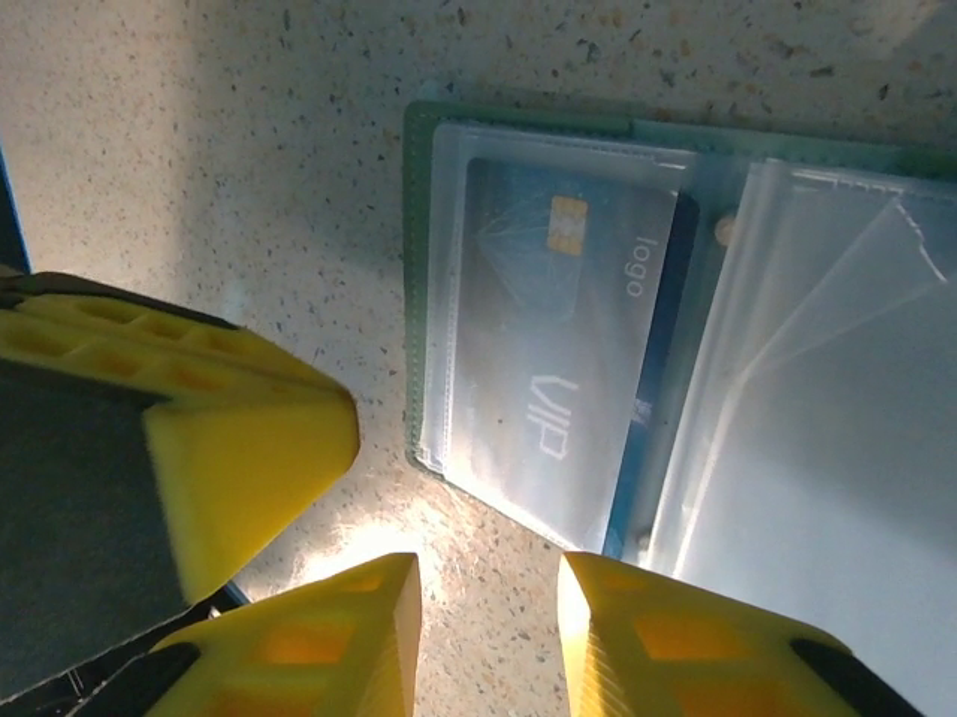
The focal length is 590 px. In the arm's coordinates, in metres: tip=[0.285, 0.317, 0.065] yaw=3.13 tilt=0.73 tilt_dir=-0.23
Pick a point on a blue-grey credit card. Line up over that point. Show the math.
Blue-grey credit card: pixel (554, 344)
Where the gripper would land: (629, 474)
Error right in the image: about -0.019 m
Error up in the image: about 0.026 m
Image right, in the arm's axes = (cos(yaw), sin(yaw)) = (cos(3.13), sin(3.13)) = (-1.000, 0.012)
Image up, in the arm's axes = (-sin(yaw), cos(yaw)) = (-0.012, -1.000)
Move = error right * image right + error up * image up = -0.019 * (-1.000, 0.012) + 0.026 * (-0.012, -1.000) = (0.019, -0.026) m
Target = tip + move = (0.285, 0.317) + (0.019, -0.026) = (0.304, 0.291) m
Length of the move = sqrt(0.019^2 + (-0.026)^2) = 0.032 m
Already lined up (within 0.02 m)? 0.032 >= 0.02, so no
